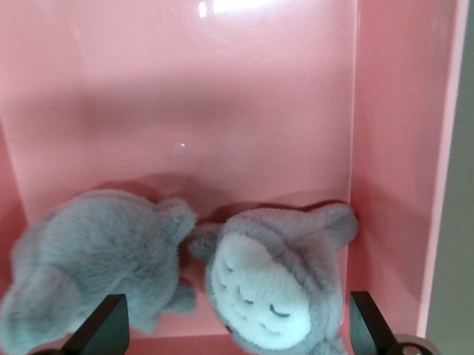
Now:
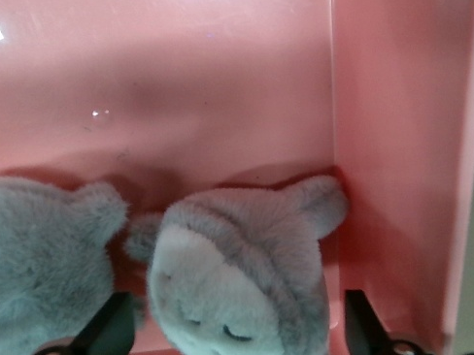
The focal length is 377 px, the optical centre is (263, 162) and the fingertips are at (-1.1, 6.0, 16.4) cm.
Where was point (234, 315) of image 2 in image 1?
[279, 297]
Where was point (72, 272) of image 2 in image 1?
[159, 261]
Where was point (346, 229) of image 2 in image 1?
[354, 245]
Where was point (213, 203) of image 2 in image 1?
[263, 218]
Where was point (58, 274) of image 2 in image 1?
[151, 262]
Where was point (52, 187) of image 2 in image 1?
[144, 199]
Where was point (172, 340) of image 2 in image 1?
[225, 318]
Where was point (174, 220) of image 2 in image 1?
[235, 229]
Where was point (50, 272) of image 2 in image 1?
[147, 260]
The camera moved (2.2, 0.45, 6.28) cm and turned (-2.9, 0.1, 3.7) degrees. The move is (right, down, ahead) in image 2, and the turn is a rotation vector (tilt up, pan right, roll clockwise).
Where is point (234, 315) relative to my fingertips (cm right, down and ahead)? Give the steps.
Same point in image 1: (279, 297)
Lens distortion: small
Without the rotation = (279, 297) rotated by (2.9, -0.1, -3.7) degrees = (286, 275)
Parallax in x = 286 - 234 = 52 px
Pixels from centre = 286 - 263 = 23 px
Depth = (focal length * move right - pixels from centre * move ahead) / parallax = (377 * 2.2 - 23 * 6.28) / 52 = (829.4 - 144.44) / 52 = 684.96 / 52 = 13.2 cm
Right of the camera = (x - centre x) * depth / focal length = (234 - 263) * 13.2 / 377 = -1.0 cm
Down from the camera = (y - centre y) * depth / focal length = (315 - 162) * 13.2 / 377 = 5.4 cm
From the fingertips = (right, down, depth) - fingertips = (-1.0, 5.4, 13.2) - (-1.1, 6.0, 16.4) = (0.1, -0.6, -3.2) cm
Would closing now pinch that exact spot? maybe
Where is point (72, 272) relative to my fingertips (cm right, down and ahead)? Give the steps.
Same point in image 1: (159, 261)
Lens distortion: small
Without the rotation = (159, 261) rotated by (2.9, -0.1, -3.7) degrees = (165, 247)
Parallax in x = 165 - 72 = 93 px
Pixels from centre = 165 - 263 = -98 px
Depth = (focal length * move right - pixels from centre * move ahead) / parallax = (377 * 2.2 - (-98) * 6.28) / 93 = (829.4 - (-615.44)) / 93 = 1444.84 / 93 = 15.5 cm
Right of the camera = (x - centre x) * depth / focal length = (72 - 263) * 15.5 / 377 = -7.9 cm
Down from the camera = (y - centre y) * depth / focal length = (272 - 162) * 15.5 / 377 = 4.5 cm
From the fingertips = (right, down, depth) - fingertips = (-7.9, 4.5, 15.5) - (-1.1, 6.0, 16.4) = (-6.8, -1.5, -0.9) cm
Would closing now pinch that exact spot? no
